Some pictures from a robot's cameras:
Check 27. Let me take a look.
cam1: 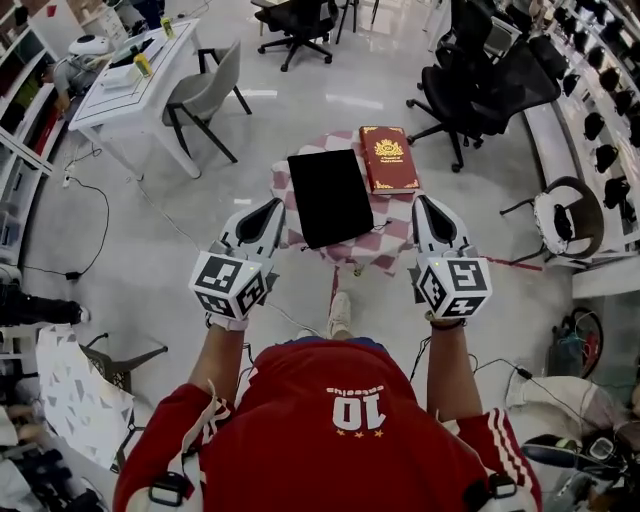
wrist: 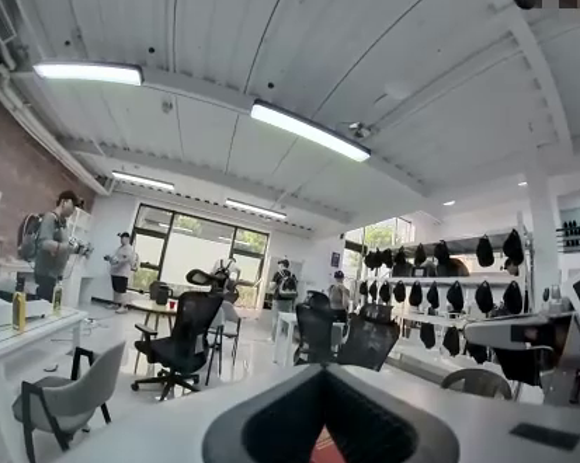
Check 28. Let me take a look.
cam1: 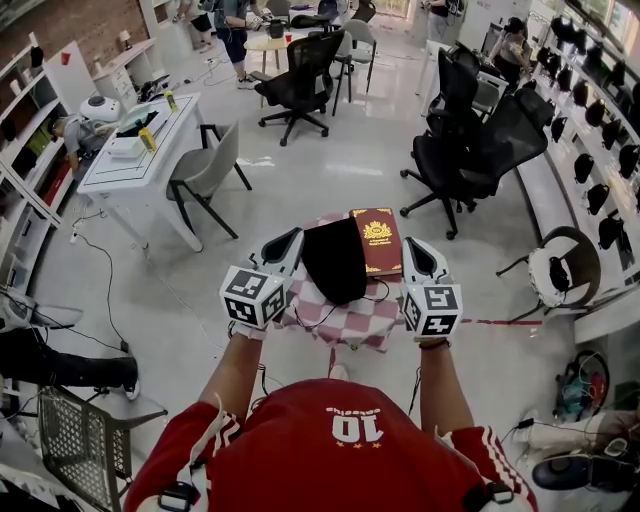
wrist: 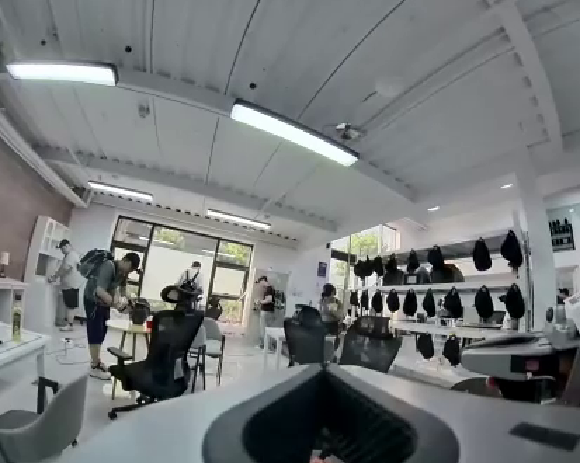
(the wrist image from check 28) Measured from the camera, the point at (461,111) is 1.44 metres away.
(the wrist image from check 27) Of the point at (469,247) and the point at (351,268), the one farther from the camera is the point at (351,268).
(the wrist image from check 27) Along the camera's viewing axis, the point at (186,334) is 1.50 metres out.
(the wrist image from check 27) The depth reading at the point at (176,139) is 2.86 metres.
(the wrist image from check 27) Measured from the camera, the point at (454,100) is 1.41 metres away.
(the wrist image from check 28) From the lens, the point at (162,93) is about 1.60 metres away.
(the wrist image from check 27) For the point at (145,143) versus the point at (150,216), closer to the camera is the point at (145,143).
